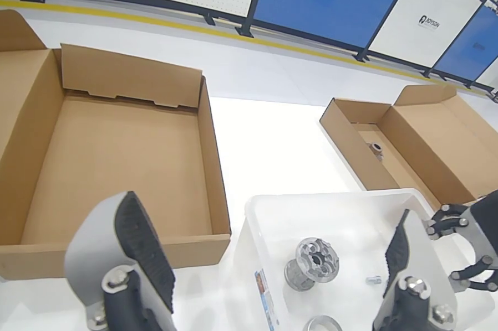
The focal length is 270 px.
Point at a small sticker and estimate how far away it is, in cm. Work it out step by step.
Position in the image: (265, 296)
Edges: (258, 270), (275, 329)
Span in the image = √((275 − 258)² + (329 − 270)²) = 61 px
Real span ≈ 5.9 cm
Distance = focal length × real span ÷ span in the image = 270 × 5.9 ÷ 61 = 26.1 cm
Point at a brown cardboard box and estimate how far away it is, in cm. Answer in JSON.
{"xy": [14, 153], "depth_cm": 27.5}
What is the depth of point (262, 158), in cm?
48.5
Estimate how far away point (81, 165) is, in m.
0.356
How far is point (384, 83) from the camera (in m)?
2.480
